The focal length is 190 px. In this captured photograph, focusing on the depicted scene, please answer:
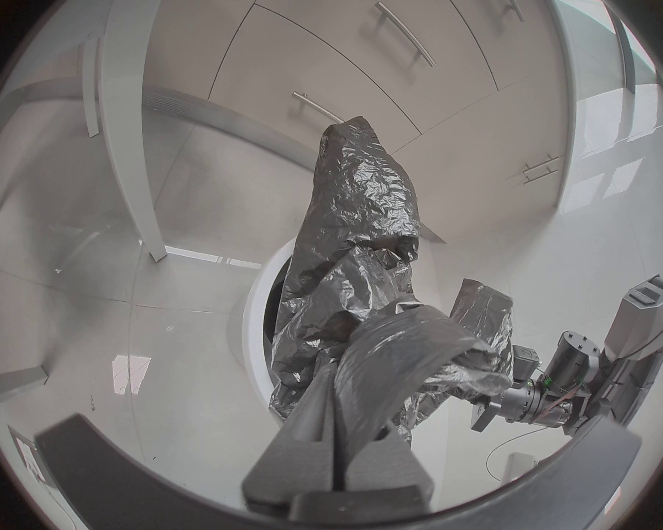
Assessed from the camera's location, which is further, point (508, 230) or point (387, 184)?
point (508, 230)

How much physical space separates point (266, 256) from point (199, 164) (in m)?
0.276

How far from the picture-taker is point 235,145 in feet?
1.415

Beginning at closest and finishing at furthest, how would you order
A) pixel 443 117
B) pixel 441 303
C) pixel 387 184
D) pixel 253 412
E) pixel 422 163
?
pixel 387 184 < pixel 253 412 < pixel 443 117 < pixel 422 163 < pixel 441 303

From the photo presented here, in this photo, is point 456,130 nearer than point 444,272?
Yes

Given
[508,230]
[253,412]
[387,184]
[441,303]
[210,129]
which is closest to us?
[387,184]

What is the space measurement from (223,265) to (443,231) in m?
0.967

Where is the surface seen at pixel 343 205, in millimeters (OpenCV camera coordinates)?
(8, -39, 122)

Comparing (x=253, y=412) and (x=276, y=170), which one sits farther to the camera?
(x=276, y=170)

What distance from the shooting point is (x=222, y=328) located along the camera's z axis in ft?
1.034

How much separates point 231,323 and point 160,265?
6.74 inches

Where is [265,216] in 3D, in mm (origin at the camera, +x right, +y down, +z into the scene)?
(-161, -118, 441)

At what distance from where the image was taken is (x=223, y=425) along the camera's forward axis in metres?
0.250

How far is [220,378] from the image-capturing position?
0.281 m

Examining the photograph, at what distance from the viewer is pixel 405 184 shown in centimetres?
13.8

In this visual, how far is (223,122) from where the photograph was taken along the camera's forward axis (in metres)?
0.392

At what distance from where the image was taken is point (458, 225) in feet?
2.692

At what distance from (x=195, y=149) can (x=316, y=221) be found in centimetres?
46.5

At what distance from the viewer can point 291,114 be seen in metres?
0.353

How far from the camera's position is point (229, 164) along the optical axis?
1.349 ft

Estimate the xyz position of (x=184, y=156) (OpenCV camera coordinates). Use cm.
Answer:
(-34.0, -25.1, 33.6)

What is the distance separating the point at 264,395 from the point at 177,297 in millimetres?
277

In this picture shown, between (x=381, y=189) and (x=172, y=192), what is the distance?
1.377ft
